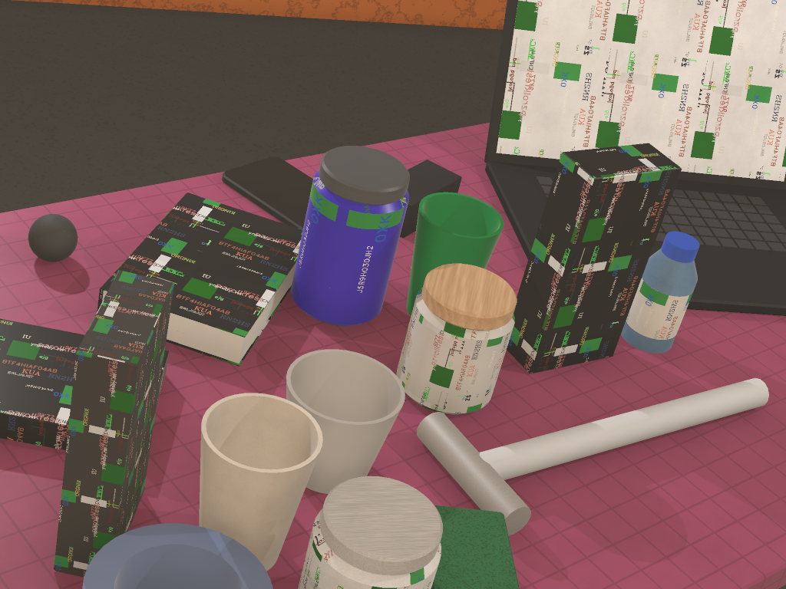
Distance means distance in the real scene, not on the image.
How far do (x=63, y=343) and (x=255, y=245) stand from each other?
217 mm

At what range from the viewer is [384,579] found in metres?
0.806

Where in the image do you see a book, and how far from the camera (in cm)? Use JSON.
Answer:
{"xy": [217, 274], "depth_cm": 112.4}

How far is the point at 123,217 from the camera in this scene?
4.005ft

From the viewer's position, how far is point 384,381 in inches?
38.81

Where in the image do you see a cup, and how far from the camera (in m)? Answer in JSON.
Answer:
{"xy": [345, 399], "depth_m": 1.005}

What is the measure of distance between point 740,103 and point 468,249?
51.6cm

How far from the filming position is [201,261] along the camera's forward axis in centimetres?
113.5

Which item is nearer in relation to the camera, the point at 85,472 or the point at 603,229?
the point at 85,472

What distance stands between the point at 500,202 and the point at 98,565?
2.283ft

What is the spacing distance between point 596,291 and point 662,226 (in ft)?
0.958

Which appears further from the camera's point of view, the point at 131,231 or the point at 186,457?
the point at 131,231

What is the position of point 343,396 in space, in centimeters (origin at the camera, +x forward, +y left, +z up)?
(100.5, 3.6, -7.4)

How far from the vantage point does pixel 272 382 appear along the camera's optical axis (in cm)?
106.8

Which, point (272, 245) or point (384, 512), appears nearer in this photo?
point (384, 512)

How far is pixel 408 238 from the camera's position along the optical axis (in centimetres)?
129.5

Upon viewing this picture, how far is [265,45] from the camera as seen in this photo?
3.546 m

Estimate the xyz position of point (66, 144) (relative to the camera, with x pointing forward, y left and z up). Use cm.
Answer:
(291.0, 69.3, 31.8)

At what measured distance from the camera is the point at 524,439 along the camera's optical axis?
1.075 metres
